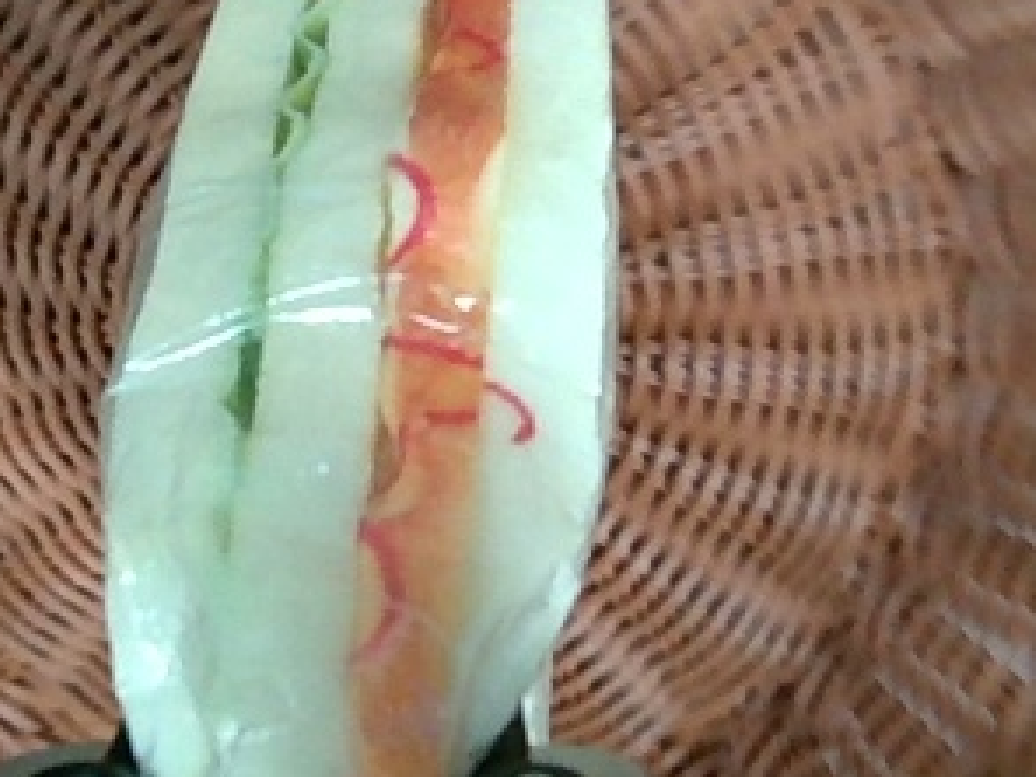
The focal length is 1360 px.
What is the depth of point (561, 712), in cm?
26.0
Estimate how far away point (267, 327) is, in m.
0.136
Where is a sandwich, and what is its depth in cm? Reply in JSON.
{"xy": [372, 439], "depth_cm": 13.1}
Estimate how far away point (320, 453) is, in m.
0.131
